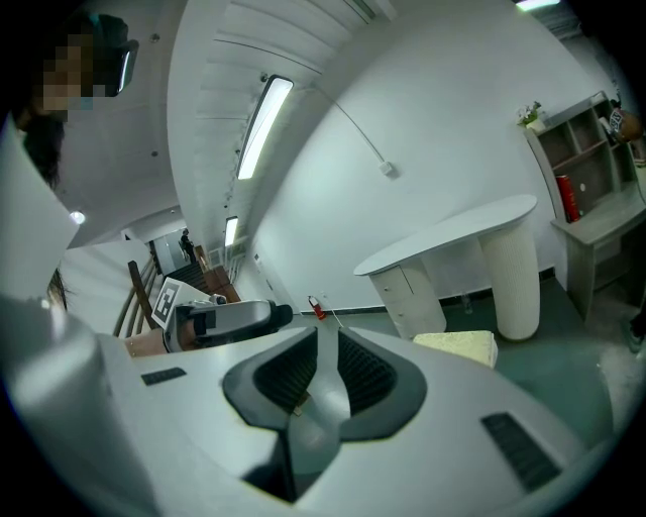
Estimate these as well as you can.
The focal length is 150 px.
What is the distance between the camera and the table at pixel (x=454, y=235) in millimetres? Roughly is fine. 580 mm, roughly.
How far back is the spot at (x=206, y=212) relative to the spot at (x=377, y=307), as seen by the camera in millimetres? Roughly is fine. Depth difference is 442 mm.
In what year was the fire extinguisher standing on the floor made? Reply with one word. Unknown
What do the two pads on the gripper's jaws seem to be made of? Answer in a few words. Black rubber or plastic
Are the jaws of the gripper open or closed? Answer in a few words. Open, with a gap between them
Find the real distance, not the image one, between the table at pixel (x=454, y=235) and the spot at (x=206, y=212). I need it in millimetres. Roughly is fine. About 3052 mm.
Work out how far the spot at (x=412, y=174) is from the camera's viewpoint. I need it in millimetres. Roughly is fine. 963 mm from the camera.
